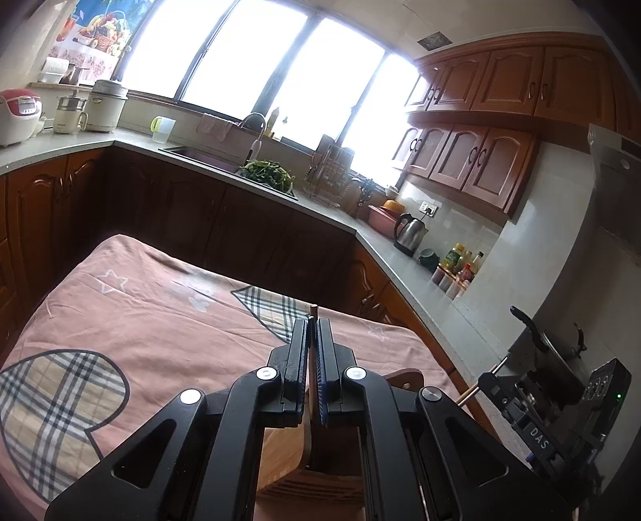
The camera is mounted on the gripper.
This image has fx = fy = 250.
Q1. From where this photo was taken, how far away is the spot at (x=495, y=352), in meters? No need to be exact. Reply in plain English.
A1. The z-distance from the camera to the spot at (x=495, y=352) is 0.67 meters.

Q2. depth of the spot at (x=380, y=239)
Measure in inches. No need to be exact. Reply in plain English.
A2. The estimated depth of the spot at (x=380, y=239) from the camera is 56 inches.

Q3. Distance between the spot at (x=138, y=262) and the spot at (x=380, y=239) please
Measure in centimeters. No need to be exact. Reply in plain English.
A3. The real-world distance between the spot at (x=138, y=262) and the spot at (x=380, y=239) is approximately 127 centimeters.

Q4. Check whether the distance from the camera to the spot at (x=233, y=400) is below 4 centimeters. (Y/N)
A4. N.

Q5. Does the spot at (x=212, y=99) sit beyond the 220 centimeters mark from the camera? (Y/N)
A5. N.

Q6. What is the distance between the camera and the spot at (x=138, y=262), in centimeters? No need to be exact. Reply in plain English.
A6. The range from the camera to the spot at (x=138, y=262) is 38 centimeters.

